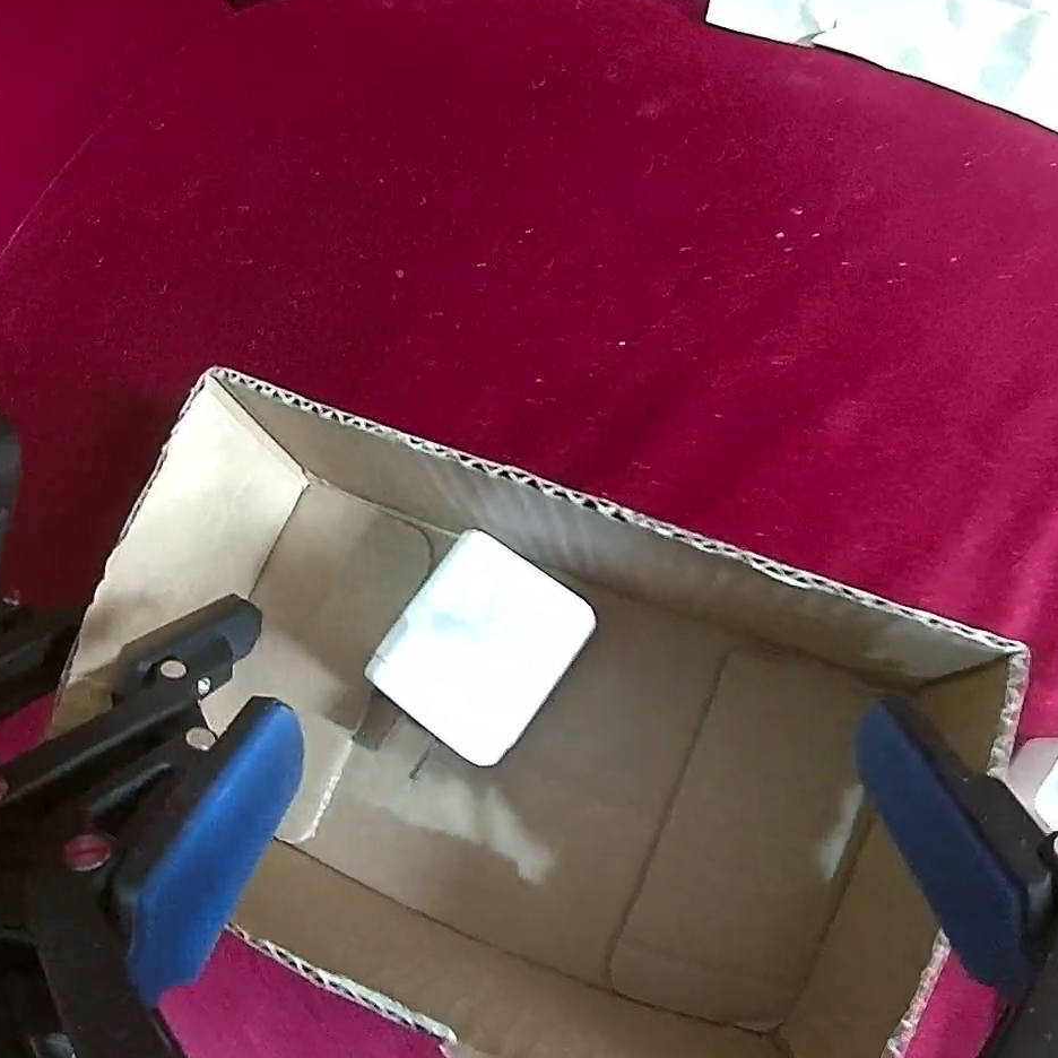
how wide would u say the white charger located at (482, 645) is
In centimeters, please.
approx. 4.2 centimetres
